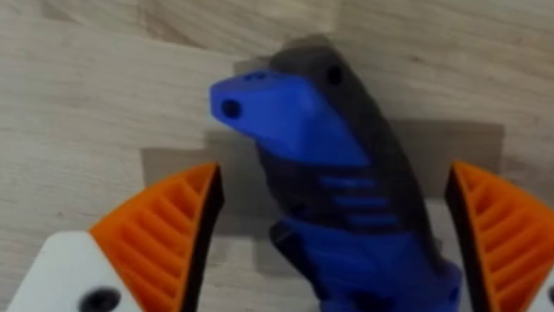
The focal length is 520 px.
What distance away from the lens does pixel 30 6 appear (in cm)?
19.4

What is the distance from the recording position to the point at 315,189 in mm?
170

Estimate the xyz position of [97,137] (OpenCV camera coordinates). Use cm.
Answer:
(-7.1, -0.7, 21.4)

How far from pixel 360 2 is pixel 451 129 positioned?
0.064 m

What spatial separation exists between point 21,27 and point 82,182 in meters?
0.064

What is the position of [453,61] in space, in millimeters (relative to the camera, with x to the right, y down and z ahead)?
(69, -37, 197)

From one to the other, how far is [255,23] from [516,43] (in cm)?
10.0

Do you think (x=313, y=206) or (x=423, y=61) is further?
(x=423, y=61)

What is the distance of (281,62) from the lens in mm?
171

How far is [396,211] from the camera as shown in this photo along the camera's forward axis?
0.170m

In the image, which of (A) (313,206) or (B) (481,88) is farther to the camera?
(B) (481,88)

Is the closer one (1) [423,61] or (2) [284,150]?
(2) [284,150]

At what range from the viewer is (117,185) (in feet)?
0.730

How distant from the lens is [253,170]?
21.8cm

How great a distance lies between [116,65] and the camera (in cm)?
20.2

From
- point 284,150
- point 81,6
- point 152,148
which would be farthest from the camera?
point 152,148

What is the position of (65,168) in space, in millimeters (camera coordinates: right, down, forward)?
(-86, 5, 220)

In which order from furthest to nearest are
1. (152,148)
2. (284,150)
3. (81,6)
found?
1. (152,148)
2. (81,6)
3. (284,150)

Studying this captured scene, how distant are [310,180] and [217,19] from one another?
0.071 meters

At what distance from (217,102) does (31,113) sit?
89 mm

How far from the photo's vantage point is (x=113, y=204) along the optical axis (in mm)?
226

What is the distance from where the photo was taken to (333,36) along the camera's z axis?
19.4cm

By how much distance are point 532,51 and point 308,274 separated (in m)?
0.122
